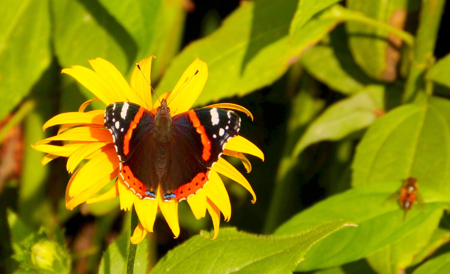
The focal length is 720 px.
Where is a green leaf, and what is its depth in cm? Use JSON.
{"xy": [344, 118], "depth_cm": 37.7}
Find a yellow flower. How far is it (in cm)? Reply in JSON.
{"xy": [106, 159], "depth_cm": 27.9}
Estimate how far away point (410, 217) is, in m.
0.302
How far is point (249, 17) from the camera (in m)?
0.378
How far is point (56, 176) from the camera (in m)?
0.476
